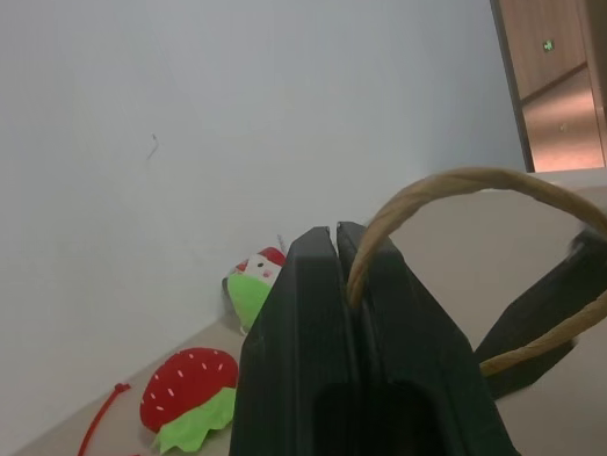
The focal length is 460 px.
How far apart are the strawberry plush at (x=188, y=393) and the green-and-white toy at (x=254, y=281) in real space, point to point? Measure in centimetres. About 16.9cm.
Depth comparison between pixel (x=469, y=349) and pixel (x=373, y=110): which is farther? Pixel (x=373, y=110).
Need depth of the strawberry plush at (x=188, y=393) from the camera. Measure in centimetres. About 41.0cm.
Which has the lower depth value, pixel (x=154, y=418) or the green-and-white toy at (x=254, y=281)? Pixel (x=154, y=418).
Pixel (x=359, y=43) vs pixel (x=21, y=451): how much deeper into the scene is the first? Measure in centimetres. About 33.3cm.
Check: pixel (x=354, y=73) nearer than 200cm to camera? Yes.
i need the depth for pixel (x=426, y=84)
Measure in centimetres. About 91.5cm.
